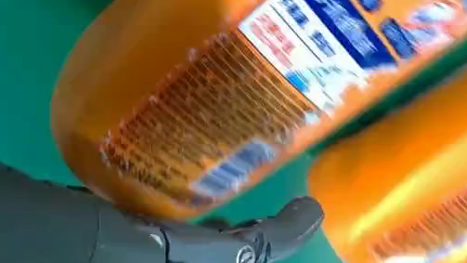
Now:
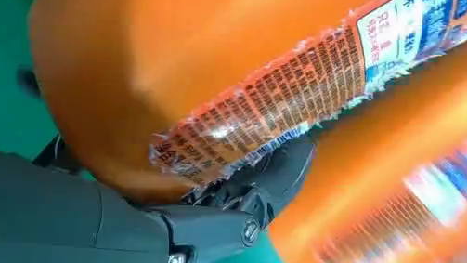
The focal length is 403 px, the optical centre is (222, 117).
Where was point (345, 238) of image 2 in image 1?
[403, 234]
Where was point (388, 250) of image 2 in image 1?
[451, 245]
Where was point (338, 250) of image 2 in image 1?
[395, 245]
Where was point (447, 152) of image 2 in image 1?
out of view
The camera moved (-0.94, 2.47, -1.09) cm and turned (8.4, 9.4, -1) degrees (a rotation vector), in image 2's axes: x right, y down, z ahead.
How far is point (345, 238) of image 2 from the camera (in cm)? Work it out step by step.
In image 1: (403, 234)
Lens distortion: small
With the camera's turn undone = (403, 234) rotated by (-8.4, -9.4, 1) degrees = (333, 295)
Parallax in y = 295 - 238 = 57 px
Pixels from centre = 295 - 117 = 178 px
Depth = (focal length × move down - pixels from centre × move ahead) / parallax = (403 × 2.47 - 178 × (-1.09)) / 57 = (995.41 - (-194.02)) / 57 = 1189.43 / 57 = 20.9 cm
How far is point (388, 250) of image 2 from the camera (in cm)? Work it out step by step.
In image 1: (451, 245)
Lens distortion: small
With the camera's turn undone = (451, 245) rotated by (-8.4, -9.4, 1) degrees = (378, 304)
Parallax in y = 304 - 250 = 54 px
Pixels from centre = 304 - 117 = 187 px
Depth = (focal length × move down - pixels from centre × move ahead) / parallax = (403 × 2.47 - 187 × (-1.09)) / 54 = (995.41 - (-203.83)) / 54 = 1199.24 / 54 = 22.2 cm
